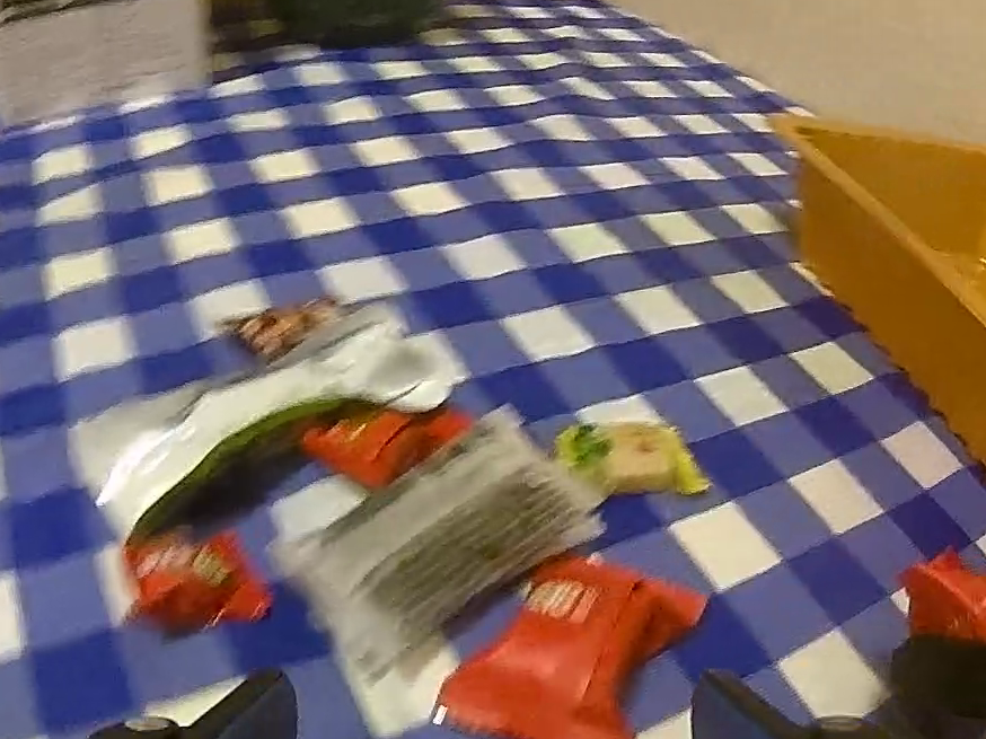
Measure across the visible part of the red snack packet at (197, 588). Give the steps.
Actual size ≈ 2.3 cm
Opposite edges: (193, 541), (201, 628)
Size in pixels = √((201 - 193)² + (628 - 541)²) = 87 px
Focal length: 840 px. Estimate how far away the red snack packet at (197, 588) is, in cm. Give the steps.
Distance = focal length × actual size / size in pixels = 840 × 2.3 / 87 = 22.2 cm
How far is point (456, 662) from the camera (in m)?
0.22
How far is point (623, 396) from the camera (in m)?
0.30
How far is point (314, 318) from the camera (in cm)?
28.5
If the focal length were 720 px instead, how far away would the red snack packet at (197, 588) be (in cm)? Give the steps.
Distance = focal length × actual size / size in pixels = 720 × 2.3 / 87 = 19.0 cm
